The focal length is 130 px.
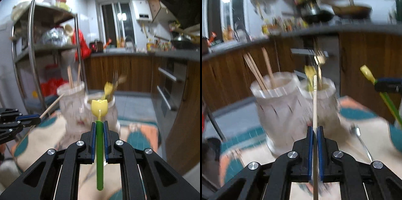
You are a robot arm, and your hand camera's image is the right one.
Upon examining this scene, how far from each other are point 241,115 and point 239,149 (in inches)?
49.16

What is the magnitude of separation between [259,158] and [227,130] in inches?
46.07

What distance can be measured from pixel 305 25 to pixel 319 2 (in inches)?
15.22

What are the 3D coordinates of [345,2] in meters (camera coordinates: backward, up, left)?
(-0.983, 1.046, -0.434)

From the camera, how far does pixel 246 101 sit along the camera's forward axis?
1.552 meters

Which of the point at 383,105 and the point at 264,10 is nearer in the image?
the point at 383,105

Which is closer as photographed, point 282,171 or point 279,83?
point 282,171

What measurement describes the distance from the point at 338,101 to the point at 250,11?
2080 millimetres

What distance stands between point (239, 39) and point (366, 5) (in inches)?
68.09

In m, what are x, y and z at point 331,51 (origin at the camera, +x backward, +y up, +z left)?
(-0.729, 0.301, -0.181)

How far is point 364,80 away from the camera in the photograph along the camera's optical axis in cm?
60.1

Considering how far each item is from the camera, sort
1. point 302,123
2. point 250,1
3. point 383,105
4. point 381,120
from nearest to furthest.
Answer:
point 302,123 < point 381,120 < point 383,105 < point 250,1

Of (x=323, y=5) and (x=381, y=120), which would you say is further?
(x=323, y=5)

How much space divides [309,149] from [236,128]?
1.326 m

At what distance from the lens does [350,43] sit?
0.582 meters

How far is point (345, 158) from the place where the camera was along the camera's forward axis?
0.072m

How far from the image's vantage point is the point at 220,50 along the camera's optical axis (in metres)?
1.147

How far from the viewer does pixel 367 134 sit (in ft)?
0.889

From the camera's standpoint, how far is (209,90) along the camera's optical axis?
122.7 cm

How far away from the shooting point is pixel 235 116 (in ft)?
4.503

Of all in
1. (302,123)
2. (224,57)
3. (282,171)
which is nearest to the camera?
(282,171)

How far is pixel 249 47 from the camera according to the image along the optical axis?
1322mm

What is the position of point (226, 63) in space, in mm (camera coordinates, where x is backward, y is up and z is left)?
(-1241, 422, 891)
